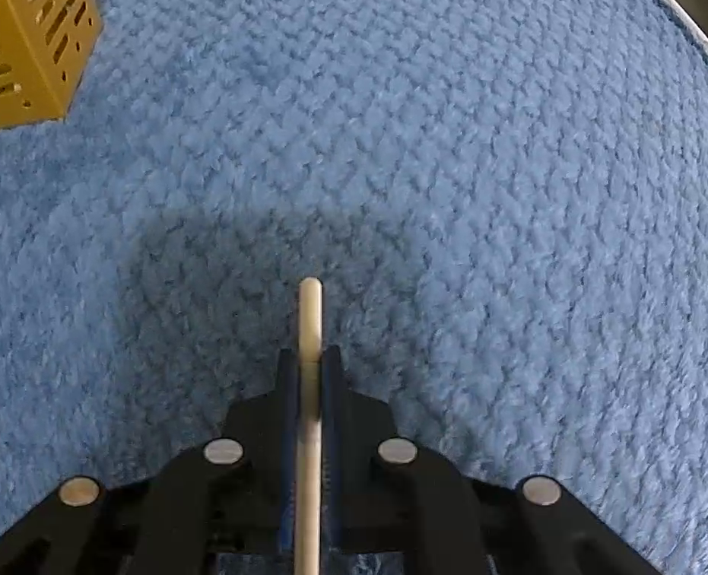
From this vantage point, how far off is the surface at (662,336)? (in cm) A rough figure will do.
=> ~14 cm.
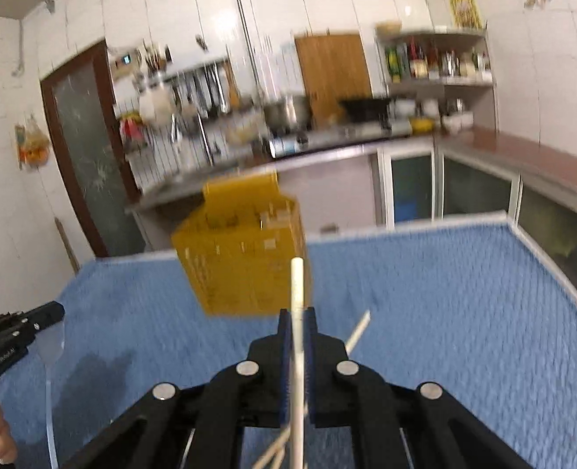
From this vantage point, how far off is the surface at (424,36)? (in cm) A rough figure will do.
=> ~117 cm.
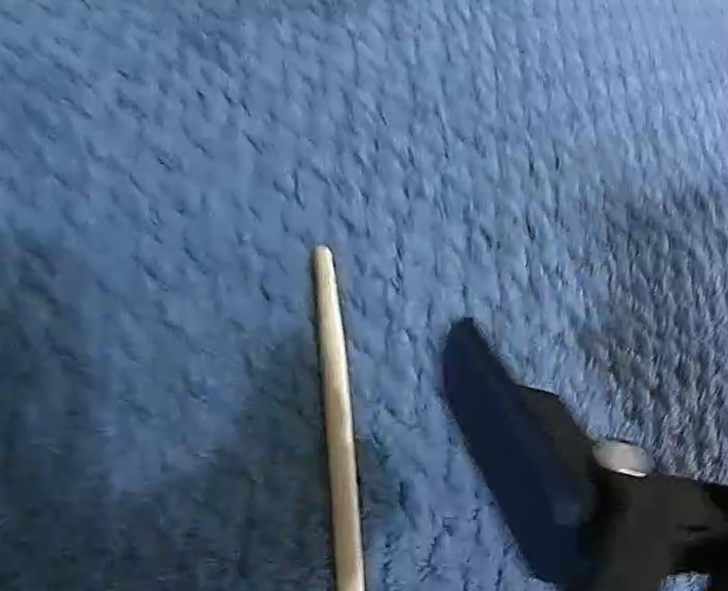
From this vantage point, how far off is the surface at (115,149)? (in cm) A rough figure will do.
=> ~17 cm.
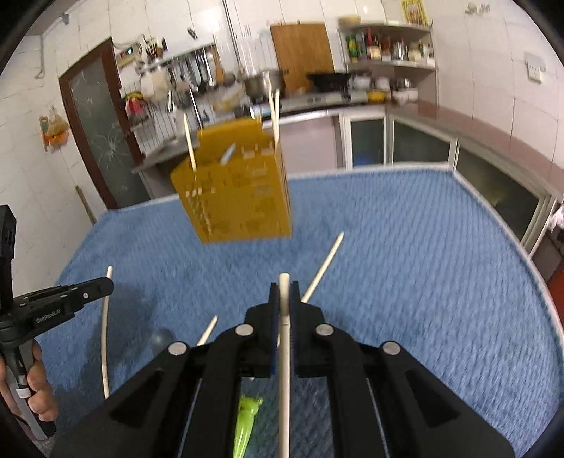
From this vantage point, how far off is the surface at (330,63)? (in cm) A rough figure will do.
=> ~127 cm.
